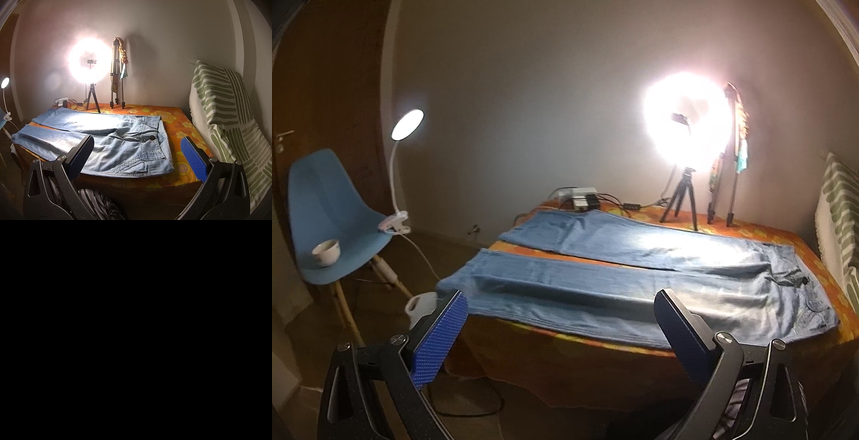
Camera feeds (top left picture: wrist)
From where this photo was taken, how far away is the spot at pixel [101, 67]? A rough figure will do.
73 cm

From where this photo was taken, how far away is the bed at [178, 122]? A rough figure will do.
62 cm

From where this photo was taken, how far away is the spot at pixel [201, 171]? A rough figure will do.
6 cm

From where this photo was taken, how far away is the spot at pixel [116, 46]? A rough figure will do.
63 cm

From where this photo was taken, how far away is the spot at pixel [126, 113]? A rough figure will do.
72 cm

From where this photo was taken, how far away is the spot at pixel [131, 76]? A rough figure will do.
76 cm

